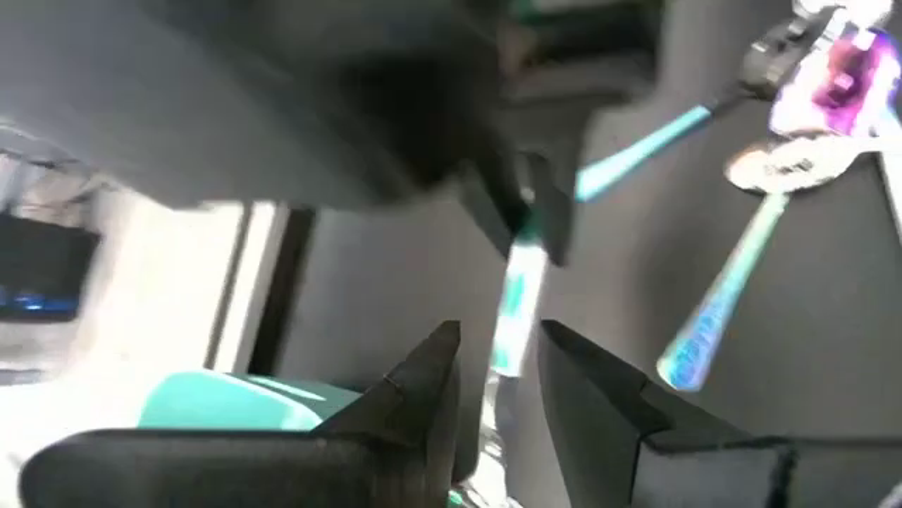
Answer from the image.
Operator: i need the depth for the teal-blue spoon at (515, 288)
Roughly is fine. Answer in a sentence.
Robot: The depth is 13 cm.
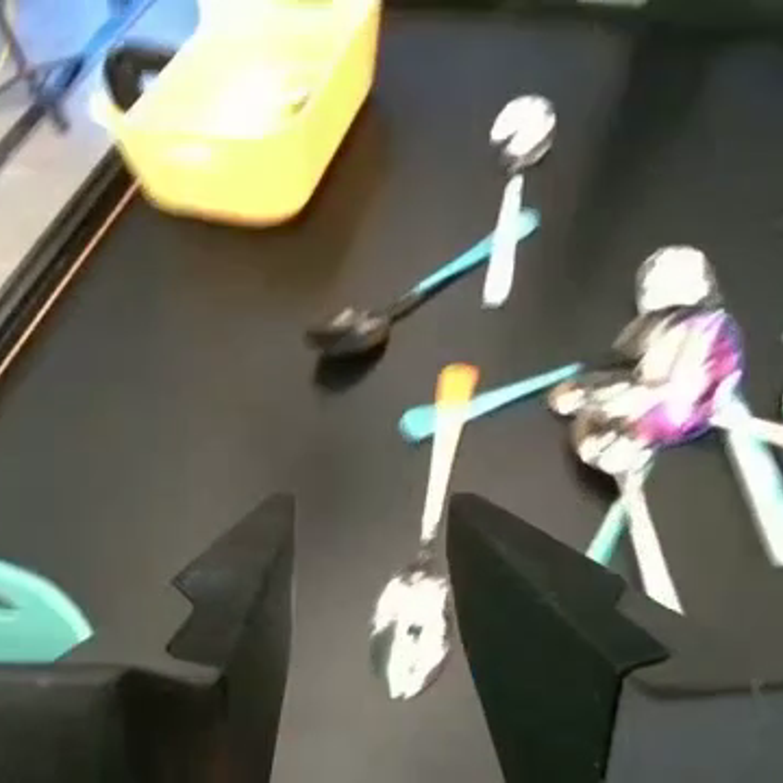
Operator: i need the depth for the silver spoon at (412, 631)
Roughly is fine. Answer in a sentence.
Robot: The depth is 31 cm.
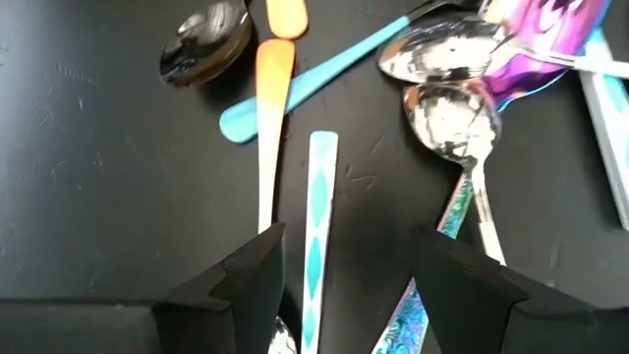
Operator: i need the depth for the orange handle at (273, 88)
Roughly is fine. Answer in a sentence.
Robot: The depth is 14 cm.
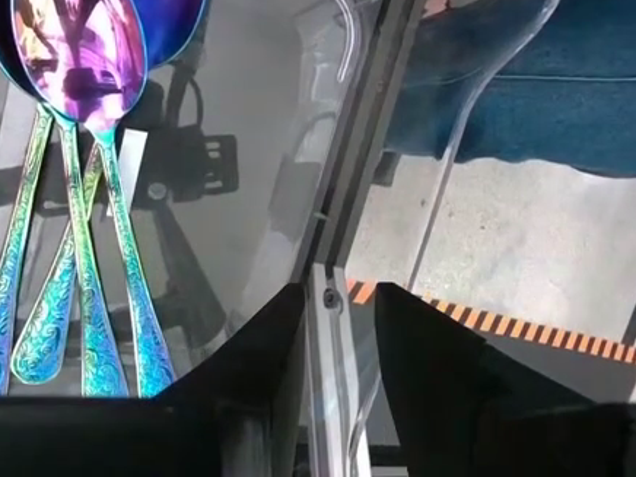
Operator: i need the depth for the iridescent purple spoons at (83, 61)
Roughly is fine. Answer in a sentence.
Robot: The depth is 17 cm.
